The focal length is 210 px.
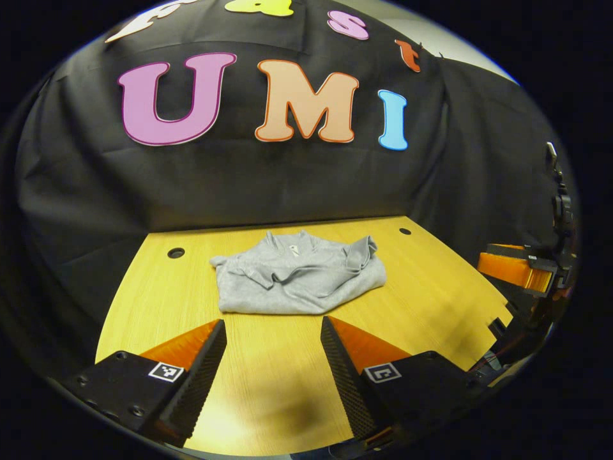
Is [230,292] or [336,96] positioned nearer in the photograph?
[230,292]

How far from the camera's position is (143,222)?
0.498m

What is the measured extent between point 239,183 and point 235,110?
0.235 metres

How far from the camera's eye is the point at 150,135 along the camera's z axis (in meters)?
0.352

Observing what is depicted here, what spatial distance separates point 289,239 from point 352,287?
0.860 feet

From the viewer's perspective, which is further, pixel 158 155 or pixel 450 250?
pixel 450 250

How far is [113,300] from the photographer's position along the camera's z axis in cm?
27.3

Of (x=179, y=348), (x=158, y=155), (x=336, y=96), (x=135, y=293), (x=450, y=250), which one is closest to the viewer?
(x=179, y=348)

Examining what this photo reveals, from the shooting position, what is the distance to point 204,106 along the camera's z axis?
364 millimetres

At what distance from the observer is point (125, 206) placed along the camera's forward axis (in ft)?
1.414

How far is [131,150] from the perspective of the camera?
349 mm

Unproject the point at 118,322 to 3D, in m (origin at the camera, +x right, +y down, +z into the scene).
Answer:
(-0.363, 0.211, 0.233)

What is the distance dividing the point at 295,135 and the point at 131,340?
666 mm

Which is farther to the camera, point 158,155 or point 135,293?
point 158,155

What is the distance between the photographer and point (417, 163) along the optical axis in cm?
71.2

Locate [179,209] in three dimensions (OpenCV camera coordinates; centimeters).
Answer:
(-37.4, -7.1, 51.9)

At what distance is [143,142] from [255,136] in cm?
30.2

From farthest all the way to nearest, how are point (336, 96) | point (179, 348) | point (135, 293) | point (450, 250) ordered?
point (450, 250)
point (336, 96)
point (135, 293)
point (179, 348)

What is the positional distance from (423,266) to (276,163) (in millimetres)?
552

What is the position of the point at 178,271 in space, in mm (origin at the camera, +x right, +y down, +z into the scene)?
(-303, 115, 410)

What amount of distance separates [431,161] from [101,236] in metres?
1.284

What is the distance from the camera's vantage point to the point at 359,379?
69mm

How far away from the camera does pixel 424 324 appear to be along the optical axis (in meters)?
0.346
